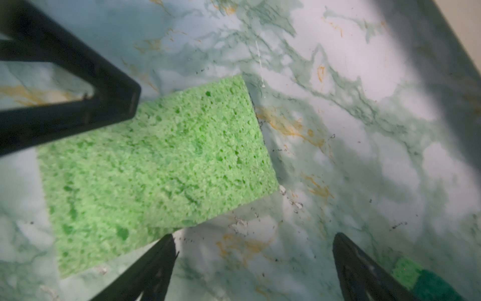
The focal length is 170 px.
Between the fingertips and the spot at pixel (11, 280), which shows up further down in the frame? the spot at pixel (11, 280)
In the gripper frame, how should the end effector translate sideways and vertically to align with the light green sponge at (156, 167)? left 2.1 inches and up 1.4 inches
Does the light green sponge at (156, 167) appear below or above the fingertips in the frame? above
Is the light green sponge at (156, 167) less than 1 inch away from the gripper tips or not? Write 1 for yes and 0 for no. 0
